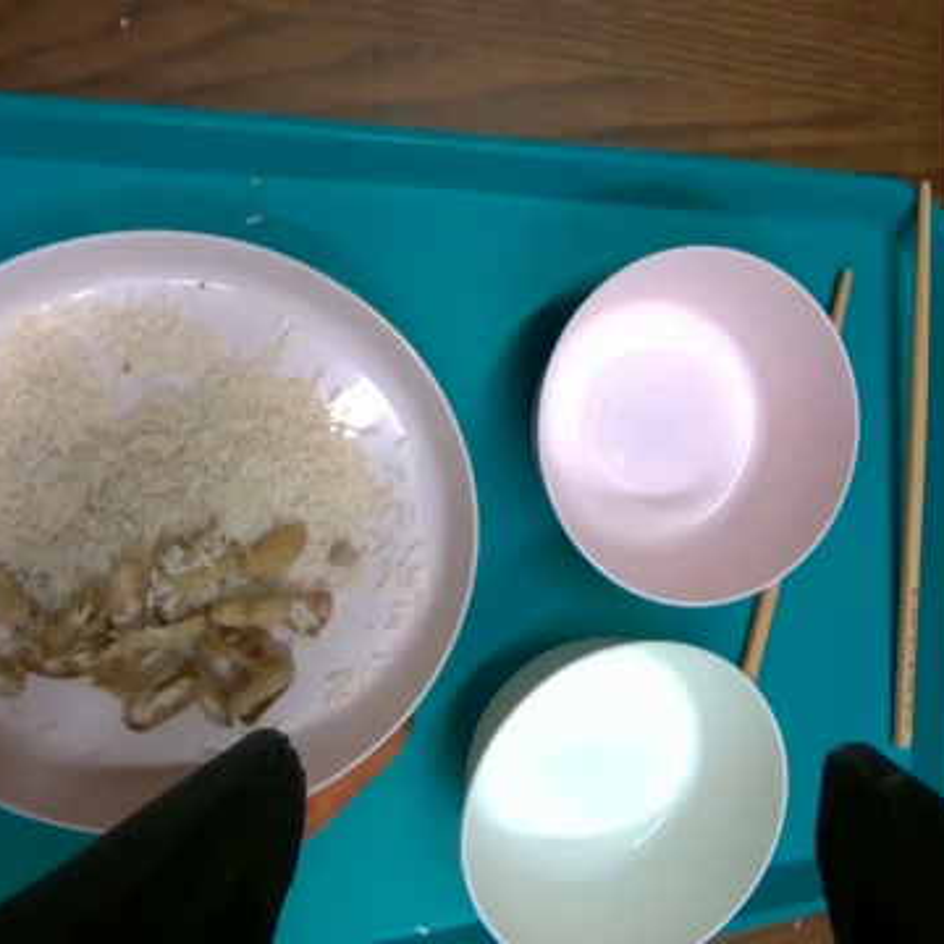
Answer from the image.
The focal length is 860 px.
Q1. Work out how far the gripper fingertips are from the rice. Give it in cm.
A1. 22.2 centimetres

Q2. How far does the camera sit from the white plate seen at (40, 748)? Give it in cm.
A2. 26.5 centimetres

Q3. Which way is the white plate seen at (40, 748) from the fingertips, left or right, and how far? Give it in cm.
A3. left: 16.4 centimetres

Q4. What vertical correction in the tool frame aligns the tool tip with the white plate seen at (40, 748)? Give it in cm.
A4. down: 12.2 centimetres

